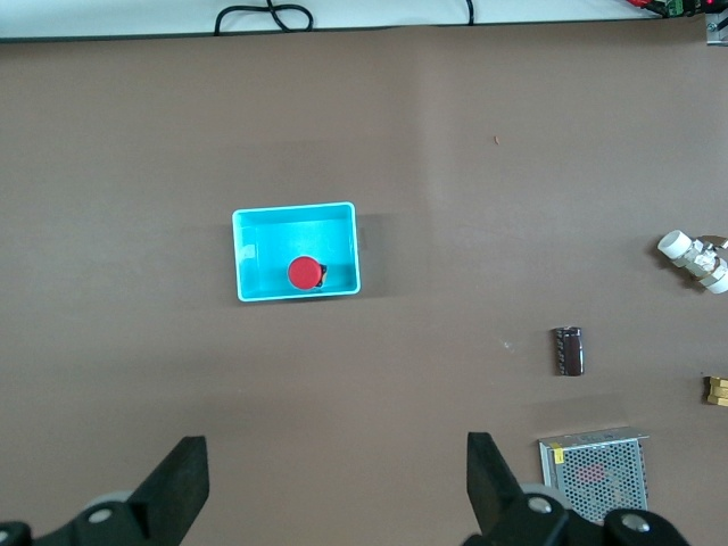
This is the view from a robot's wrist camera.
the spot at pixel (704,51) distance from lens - 59 cm
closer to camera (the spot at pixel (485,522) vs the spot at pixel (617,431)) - the spot at pixel (485,522)
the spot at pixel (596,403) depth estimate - 59 cm
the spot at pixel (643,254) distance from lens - 59 cm
